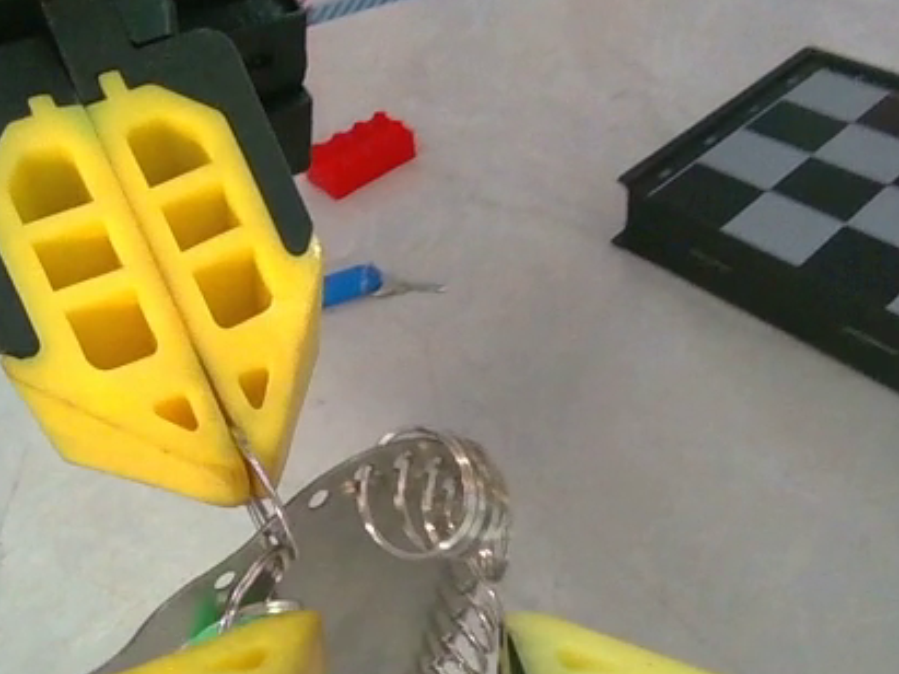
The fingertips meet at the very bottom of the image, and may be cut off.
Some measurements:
**Question:** How distant is the blue key at (351, 285) from the gripper fingertips?
Options: 10 cm | 68 cm | 36 cm | 19 cm
**Answer:** 36 cm

